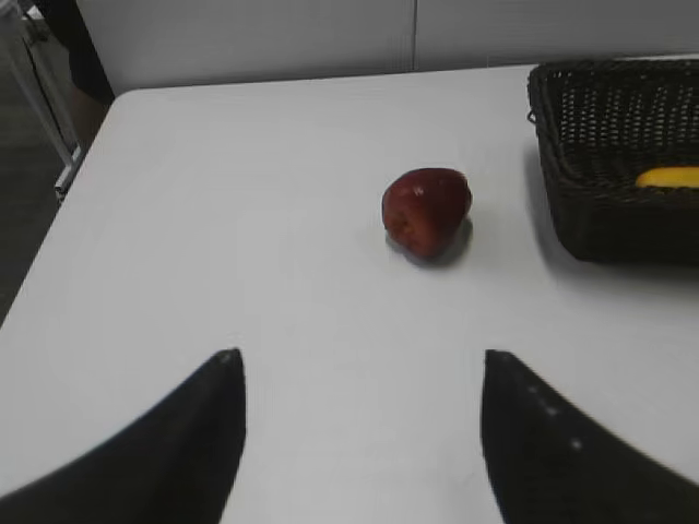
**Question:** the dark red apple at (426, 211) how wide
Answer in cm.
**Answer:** About 6.7cm across.

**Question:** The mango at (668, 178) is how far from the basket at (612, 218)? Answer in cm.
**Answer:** Estimated: 10.0cm.

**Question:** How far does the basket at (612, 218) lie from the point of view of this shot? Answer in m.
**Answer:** About 0.405m from the camera.

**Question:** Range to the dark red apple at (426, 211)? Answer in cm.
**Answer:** It's about 42.6cm away.

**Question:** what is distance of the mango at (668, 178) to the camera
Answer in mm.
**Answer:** I'd estimate 460mm.

